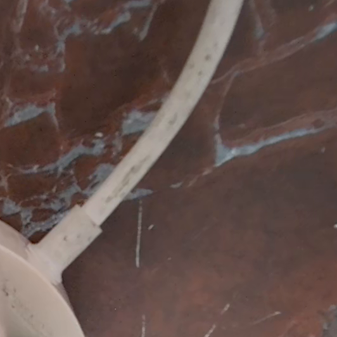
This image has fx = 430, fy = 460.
(1) Compute the depth of the spot at pixel 187,219 in camera coordinates.
Solution: 15.2 cm.
(2) How much distance separates the camera from the spot at pixel 286,284?
Solution: 16.9 cm.
(3) Tell me the distance between the spot at pixel 313,180 and the spot at pixel 334,180.
Solution: 0.7 cm.
(4) Give the 3D distance separating the spot at pixel 187,219 and the spot at pixel 87,298.
Solution: 4.0 cm.
(5) Can you tell how far the spot at pixel 6,265 is from the camera?
Solution: 9.5 cm.
(6) When you look at this photo, can you tell me which of the two, the spot at pixel 313,180 or the spot at pixel 106,90, is positioned farther away from the camera that took it?
Solution: The spot at pixel 313,180.
